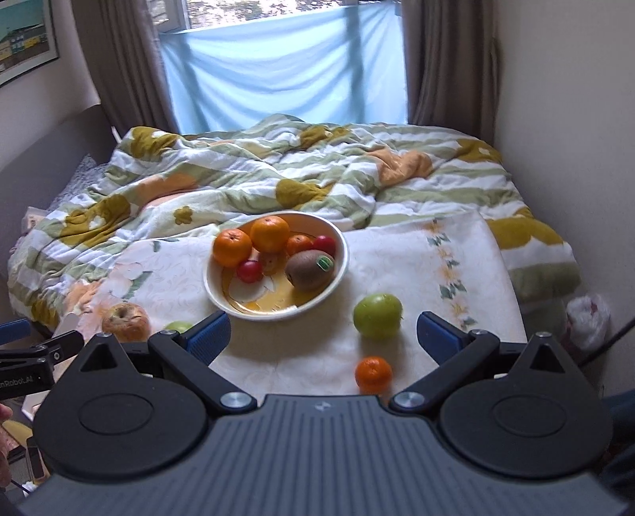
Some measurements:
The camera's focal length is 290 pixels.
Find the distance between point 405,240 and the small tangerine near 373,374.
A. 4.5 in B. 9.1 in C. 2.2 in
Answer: B
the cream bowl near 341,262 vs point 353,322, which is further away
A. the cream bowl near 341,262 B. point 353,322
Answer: A
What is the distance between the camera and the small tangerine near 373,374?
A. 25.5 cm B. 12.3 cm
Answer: A
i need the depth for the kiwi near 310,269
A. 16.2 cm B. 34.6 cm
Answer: B
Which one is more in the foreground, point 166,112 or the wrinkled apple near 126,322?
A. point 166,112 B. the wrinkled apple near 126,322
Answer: B
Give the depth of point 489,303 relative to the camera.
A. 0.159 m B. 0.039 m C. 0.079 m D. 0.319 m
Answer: D
